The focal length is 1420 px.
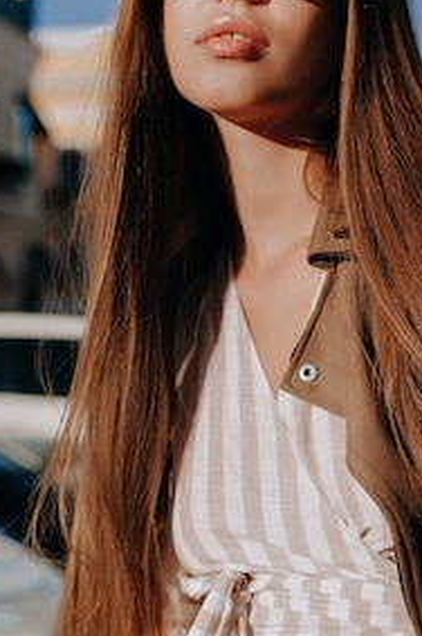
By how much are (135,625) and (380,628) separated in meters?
0.39

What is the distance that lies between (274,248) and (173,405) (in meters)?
0.22

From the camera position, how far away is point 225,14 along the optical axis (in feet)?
5.27

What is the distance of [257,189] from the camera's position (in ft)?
5.57

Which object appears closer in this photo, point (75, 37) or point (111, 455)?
point (111, 455)

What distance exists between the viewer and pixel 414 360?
140cm

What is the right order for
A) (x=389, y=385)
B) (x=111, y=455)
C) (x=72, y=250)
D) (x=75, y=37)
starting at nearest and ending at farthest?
1. (x=389, y=385)
2. (x=111, y=455)
3. (x=72, y=250)
4. (x=75, y=37)

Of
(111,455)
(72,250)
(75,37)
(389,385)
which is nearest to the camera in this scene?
(389,385)

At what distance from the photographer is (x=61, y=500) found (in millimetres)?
1862

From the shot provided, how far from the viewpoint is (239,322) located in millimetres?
1674

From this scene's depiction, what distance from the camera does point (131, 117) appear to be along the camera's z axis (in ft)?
5.90

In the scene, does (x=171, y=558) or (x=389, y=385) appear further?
(x=171, y=558)

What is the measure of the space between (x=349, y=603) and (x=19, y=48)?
120 feet

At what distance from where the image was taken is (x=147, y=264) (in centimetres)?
178

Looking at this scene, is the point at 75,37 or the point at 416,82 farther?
the point at 75,37

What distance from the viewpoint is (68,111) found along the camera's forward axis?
199 feet

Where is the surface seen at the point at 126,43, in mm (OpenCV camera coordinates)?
(-102, -335, 1801)

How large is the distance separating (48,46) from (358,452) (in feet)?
203

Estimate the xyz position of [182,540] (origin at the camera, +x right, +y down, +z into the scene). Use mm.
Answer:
(-33, 256, 1630)

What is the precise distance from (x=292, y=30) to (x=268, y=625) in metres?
0.65

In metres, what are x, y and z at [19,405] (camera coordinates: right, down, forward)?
(-1.50, 0.69, 11.21)

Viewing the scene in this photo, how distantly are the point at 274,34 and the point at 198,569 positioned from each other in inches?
23.7

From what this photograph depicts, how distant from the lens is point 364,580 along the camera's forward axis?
1.45 metres
